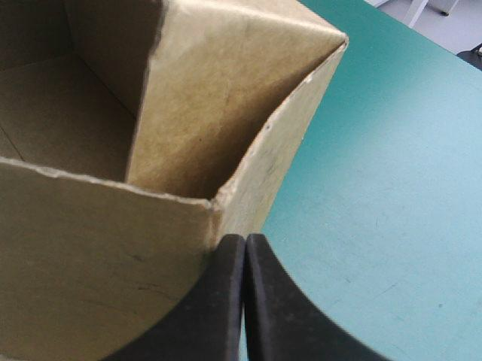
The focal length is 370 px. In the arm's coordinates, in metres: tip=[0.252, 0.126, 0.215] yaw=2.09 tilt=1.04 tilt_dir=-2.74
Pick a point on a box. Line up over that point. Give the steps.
Box: at (117, 167)
Spot straight below the gripper: (193, 355)
Gap right in the picture ≈ -0.071 m
Gap up in the picture ≈ 0.124 m
Picture right, in the arm's axes = (cos(yaw), sin(yaw)) = (cos(2.09), sin(2.09)) = (-0.496, 0.868)
Picture up, in the arm's axes = (-sin(yaw), cos(yaw)) = (-0.868, -0.496)
Move = gap right * picture right + gap up * picture up = -0.071 * (-0.496, 0.868) + 0.124 * (-0.868, -0.496) = (-0.072, -0.123) m
New position = tip + move = (0.252, 0.126) + (-0.072, -0.123) = (0.180, 0.003) m
Distance to move = sqrt((-0.072)^2 + (-0.123)^2) = 0.143 m
Already lined up (within 0.02 m)? 0.143 >= 0.02, so no
